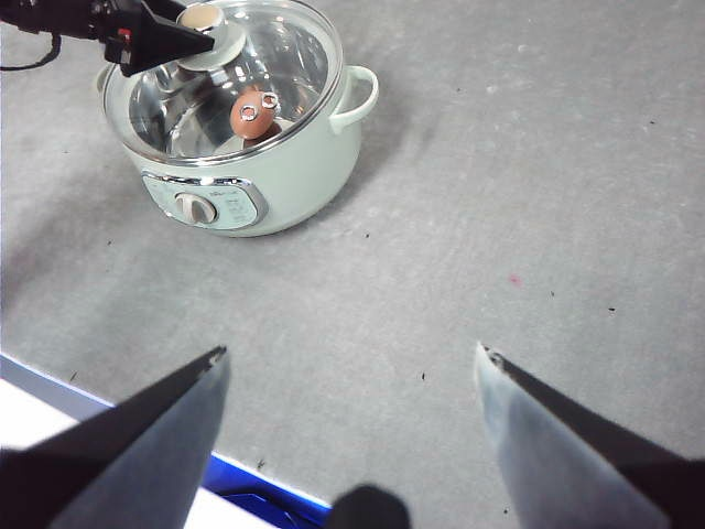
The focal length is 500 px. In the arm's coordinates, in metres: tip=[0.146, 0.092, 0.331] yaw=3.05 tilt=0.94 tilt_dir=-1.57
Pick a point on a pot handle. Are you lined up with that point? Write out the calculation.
Pot handle: at (356, 72)
Where the gripper would land, going straight down: (401, 505)
Gap right in the picture ≈ -0.027 m
Gap up in the picture ≈ 0.367 m
Picture right, in the arm's axes = (cos(yaw), sin(yaw)) = (cos(3.05), sin(3.05)) = (-0.996, 0.091)
Picture up, in the arm's axes = (-sin(yaw), cos(yaw)) = (-0.091, -0.996)
Move = gap right × picture right + gap up × picture up = -0.027 × (-0.996, 0.091) + 0.367 × (-0.091, -0.996) = (-0.007, -0.368) m
Goal = tip + move = (0.146, 0.092) + (-0.007, -0.368) = (0.139, -0.276) m
Distance to move = √((-0.007)² + (-0.368)²) = 0.368 m
Lined up (within 0.02 m)? 0.368 ≥ 0.02, so no
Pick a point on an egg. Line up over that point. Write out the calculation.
Egg: at (253, 112)
Where the gripper would land, going straight down: (401, 505)
Gap right in the picture ≈ -0.140 m
Gap up in the picture ≈ 0.364 m
Picture right, in the arm's axes = (cos(yaw), sin(yaw)) = (cos(3.05), sin(3.05)) = (-0.996, 0.091)
Picture up, in the arm's axes = (-sin(yaw), cos(yaw)) = (-0.091, -0.996)
Move = gap right × picture right + gap up × picture up = -0.140 × (-0.996, 0.091) + 0.364 × (-0.091, -0.996) = (0.106, -0.375) m
Goal = tip + move = (0.146, 0.092) + (0.106, -0.375) = (0.252, -0.283) m
Distance to move = √(0.106² + (-0.375)²) = 0.390 m
Lined up before moving (within 0.02 m)? 0.390 ≥ 0.02, so no
